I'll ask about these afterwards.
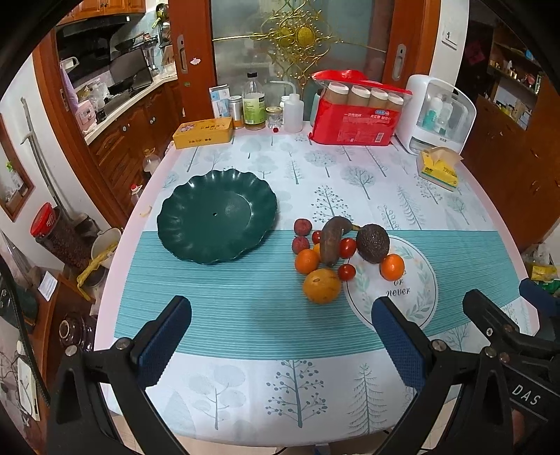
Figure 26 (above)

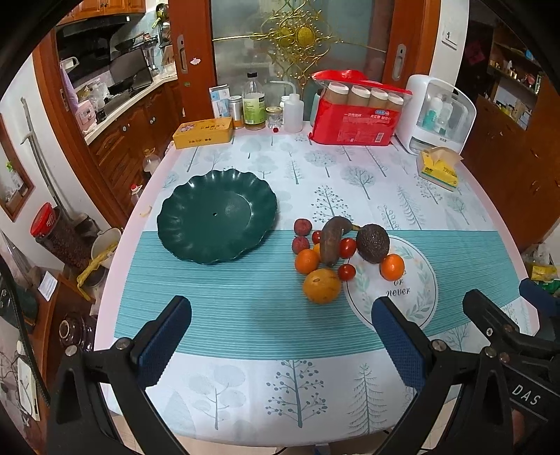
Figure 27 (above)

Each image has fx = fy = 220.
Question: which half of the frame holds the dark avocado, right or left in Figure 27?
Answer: right

